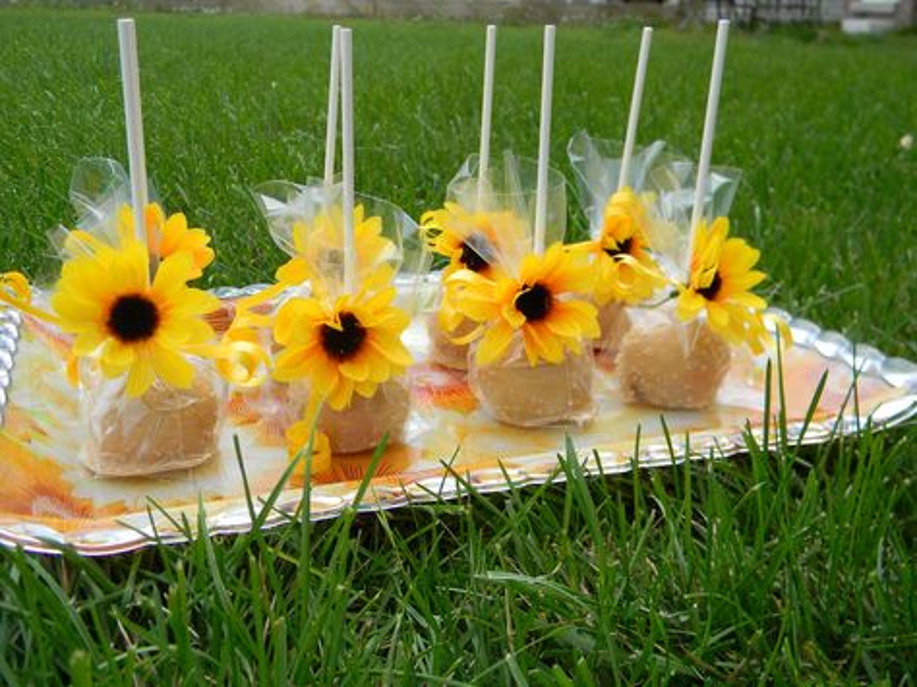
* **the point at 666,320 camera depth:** 697 mm.
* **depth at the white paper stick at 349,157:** 607 mm.
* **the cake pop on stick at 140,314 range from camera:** 605 mm.
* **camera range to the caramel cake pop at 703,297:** 685 mm.
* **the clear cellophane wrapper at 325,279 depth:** 634 mm.
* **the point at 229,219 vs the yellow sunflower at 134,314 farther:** The point at 229,219.
